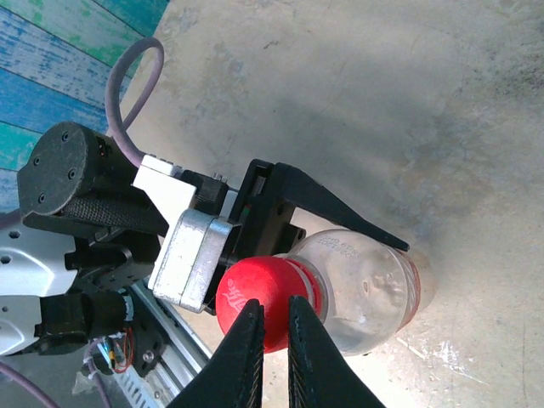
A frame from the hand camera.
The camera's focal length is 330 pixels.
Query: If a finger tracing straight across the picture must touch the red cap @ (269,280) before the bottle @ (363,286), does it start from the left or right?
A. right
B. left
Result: B. left
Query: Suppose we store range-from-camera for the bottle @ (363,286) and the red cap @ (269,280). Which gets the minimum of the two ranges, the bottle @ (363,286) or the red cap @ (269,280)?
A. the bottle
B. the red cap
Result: B. the red cap
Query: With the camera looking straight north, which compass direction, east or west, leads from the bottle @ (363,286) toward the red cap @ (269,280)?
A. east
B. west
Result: B. west
